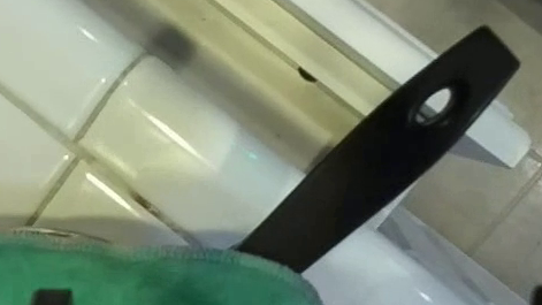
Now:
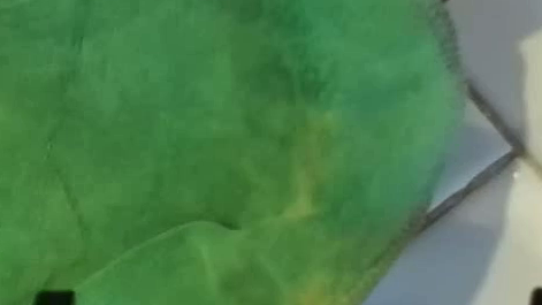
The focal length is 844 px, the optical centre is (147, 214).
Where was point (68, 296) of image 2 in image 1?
on the gripper
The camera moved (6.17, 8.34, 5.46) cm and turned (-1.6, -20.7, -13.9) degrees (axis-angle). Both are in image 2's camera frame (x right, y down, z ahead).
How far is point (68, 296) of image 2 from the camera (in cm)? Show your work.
Match in image 1: it moves with the camera, so can't triangulate
Depth by eye ≈ 15.0 cm
